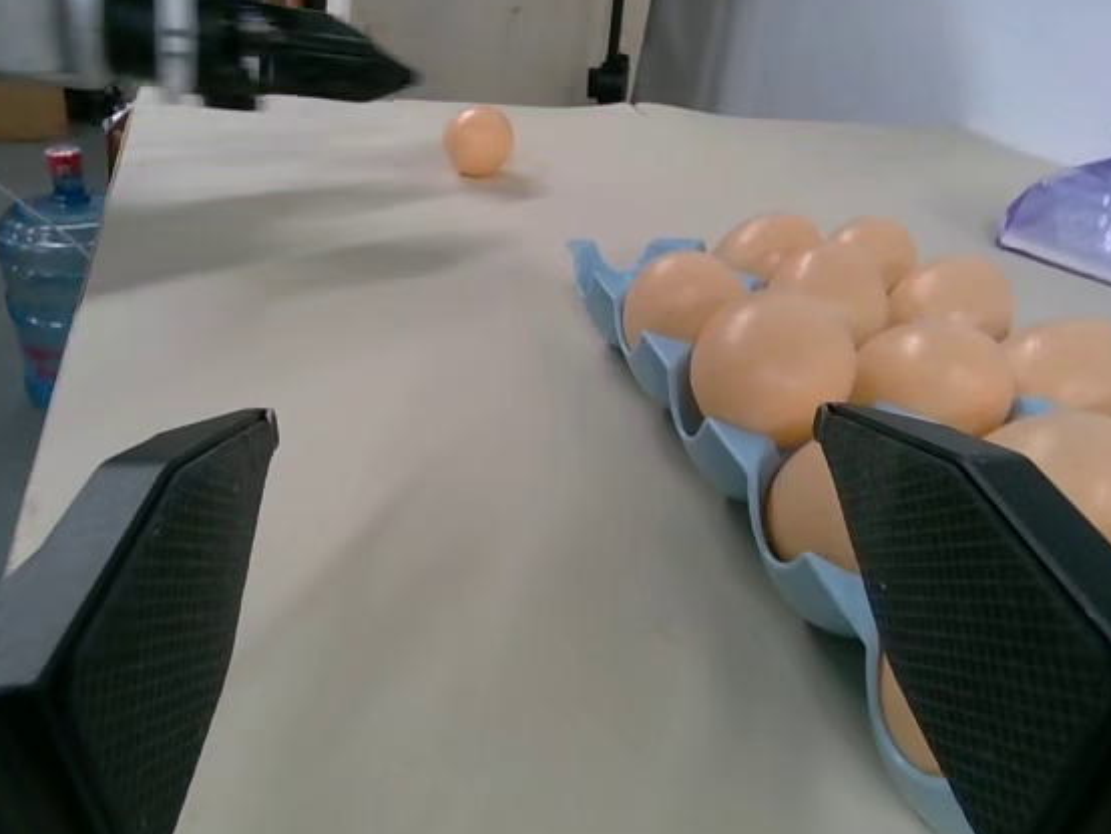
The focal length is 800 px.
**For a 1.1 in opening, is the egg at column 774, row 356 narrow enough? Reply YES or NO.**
NO

